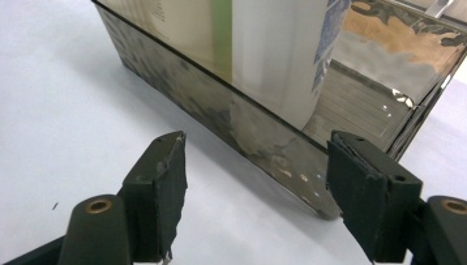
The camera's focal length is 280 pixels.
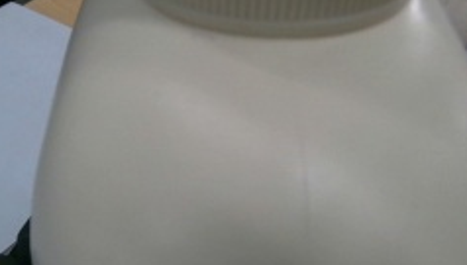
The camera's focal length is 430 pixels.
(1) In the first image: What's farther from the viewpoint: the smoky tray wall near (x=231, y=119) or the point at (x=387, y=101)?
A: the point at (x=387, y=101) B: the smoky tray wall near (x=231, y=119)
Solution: A
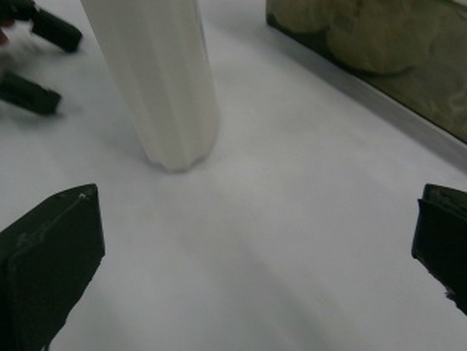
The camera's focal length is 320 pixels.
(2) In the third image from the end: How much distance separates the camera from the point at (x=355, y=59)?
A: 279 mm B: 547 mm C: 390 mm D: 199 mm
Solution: A
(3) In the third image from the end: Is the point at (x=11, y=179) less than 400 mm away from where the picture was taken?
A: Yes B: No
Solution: A
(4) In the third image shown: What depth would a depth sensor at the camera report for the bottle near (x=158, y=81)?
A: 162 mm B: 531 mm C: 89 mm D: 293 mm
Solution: A
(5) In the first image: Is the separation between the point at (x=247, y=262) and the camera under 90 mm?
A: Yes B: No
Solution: B
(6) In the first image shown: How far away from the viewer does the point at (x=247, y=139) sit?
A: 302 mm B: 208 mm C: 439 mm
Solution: B
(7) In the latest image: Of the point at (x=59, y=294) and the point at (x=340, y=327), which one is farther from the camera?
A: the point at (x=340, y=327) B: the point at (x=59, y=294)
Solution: A
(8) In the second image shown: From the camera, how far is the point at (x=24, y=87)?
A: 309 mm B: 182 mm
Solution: A
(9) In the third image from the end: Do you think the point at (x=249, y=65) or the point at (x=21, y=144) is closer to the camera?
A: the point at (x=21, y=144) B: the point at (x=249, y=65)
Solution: B
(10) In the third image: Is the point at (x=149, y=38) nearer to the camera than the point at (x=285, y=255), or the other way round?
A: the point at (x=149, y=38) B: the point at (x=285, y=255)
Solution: A
